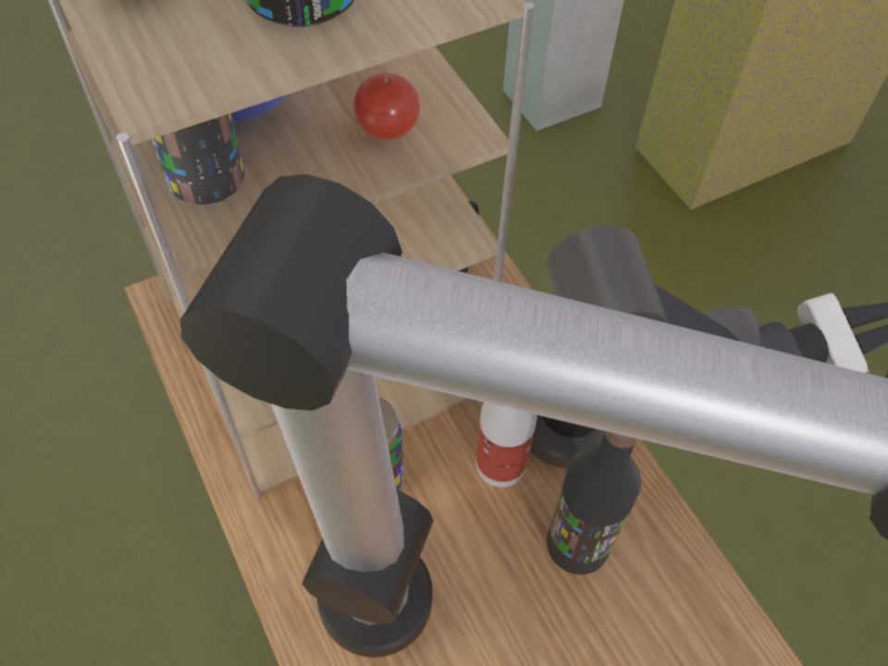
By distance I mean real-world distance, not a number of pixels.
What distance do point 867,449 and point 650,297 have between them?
36.0 cm

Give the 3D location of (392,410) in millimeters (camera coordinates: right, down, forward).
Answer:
(-57, 86, 1003)

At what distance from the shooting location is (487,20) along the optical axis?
2.235 ft

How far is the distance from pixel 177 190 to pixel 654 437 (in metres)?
0.444

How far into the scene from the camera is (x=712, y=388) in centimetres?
53.3

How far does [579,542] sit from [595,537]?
26mm

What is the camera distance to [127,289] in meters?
1.269

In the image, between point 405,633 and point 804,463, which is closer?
point 804,463

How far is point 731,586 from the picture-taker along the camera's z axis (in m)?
1.046

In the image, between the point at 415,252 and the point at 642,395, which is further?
the point at 415,252

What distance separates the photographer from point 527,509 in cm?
109.5

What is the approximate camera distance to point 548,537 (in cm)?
105.0

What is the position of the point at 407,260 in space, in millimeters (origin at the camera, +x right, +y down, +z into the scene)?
(-22, -44, 542)

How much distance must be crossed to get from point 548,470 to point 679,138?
5.210 ft

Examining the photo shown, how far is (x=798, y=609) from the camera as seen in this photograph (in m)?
1.911

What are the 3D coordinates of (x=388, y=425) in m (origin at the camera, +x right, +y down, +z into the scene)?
(-0.061, 0.102, 0.993)

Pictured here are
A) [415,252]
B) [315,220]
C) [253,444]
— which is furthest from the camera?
[253,444]

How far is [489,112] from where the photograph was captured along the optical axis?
108.01 inches

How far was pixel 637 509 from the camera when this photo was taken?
109.8cm

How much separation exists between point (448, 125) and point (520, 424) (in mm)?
349

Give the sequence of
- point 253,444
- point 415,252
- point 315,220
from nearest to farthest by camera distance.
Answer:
1. point 315,220
2. point 415,252
3. point 253,444

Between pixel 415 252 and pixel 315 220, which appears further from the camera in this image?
pixel 415 252

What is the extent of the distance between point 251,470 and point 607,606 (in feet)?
1.439
